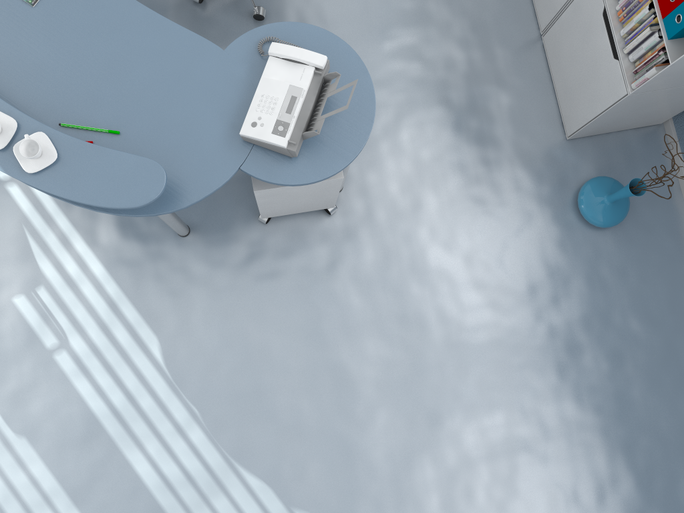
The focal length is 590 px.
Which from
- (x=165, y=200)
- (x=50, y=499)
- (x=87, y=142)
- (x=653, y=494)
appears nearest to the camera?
(x=87, y=142)

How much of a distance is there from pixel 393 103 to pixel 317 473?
72.0 inches

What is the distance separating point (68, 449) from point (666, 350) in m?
2.87

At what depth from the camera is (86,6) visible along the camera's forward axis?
2142 millimetres

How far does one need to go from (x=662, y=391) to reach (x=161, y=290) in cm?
247

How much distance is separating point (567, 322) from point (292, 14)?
207 centimetres

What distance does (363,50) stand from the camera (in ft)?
9.88

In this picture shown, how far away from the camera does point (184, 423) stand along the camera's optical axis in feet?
8.86

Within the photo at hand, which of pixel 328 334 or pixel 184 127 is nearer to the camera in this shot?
pixel 184 127

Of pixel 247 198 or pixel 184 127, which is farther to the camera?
pixel 247 198

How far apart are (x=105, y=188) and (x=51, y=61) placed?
1.88 feet

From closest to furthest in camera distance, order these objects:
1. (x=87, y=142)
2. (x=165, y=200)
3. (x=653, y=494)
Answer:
(x=87, y=142) < (x=165, y=200) < (x=653, y=494)

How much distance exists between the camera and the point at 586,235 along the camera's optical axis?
2.97 m

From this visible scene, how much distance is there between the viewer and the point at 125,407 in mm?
2691

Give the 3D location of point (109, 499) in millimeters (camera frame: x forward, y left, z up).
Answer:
(2634, 1035, -1080)

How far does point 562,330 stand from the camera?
2900 millimetres

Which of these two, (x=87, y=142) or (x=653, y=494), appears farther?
(x=653, y=494)

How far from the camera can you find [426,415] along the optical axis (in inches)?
110

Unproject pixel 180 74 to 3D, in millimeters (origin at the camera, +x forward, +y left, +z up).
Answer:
(2135, 584, 656)

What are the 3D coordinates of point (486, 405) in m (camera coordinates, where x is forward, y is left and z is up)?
(2.82, -0.69, -0.71)

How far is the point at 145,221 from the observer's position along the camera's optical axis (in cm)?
281

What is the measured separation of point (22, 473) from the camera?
8.60 ft

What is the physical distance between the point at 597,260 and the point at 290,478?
1.83 metres
